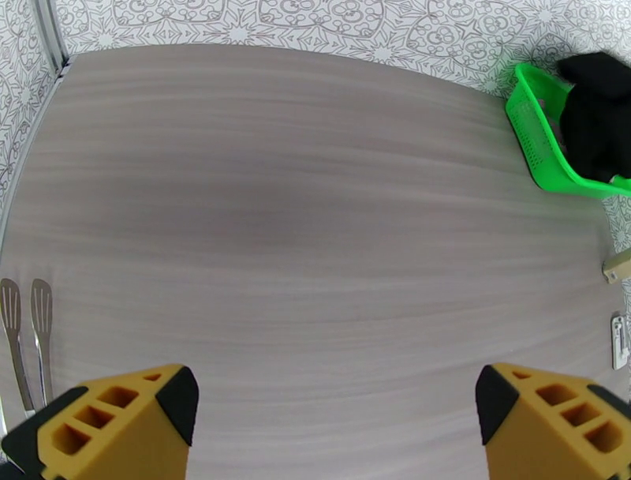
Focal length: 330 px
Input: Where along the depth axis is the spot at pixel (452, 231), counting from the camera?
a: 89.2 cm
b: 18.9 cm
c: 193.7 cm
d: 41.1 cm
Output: d
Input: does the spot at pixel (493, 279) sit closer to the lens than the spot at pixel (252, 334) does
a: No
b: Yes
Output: a
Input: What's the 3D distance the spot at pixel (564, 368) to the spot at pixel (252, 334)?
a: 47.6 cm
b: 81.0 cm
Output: a
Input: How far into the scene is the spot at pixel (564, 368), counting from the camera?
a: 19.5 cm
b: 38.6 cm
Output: b
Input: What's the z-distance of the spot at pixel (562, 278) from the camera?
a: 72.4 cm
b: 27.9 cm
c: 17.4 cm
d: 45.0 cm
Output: d
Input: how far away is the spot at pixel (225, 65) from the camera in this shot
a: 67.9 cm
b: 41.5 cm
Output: b
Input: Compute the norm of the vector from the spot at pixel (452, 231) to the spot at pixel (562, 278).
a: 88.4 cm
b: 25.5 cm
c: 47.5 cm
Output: b
